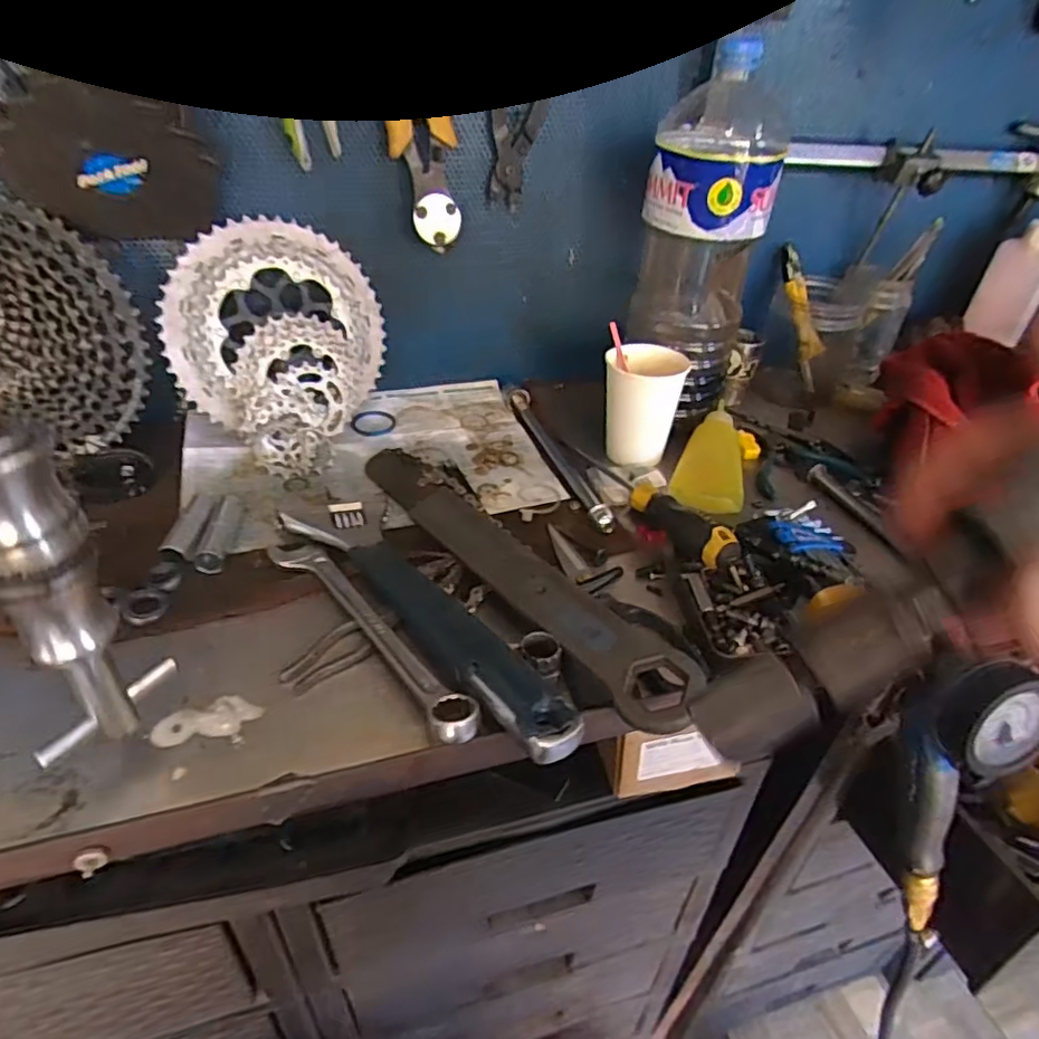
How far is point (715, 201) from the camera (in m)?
0.520
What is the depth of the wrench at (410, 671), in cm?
39.2
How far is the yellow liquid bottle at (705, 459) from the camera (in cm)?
57.3
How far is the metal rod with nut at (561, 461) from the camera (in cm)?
57.7
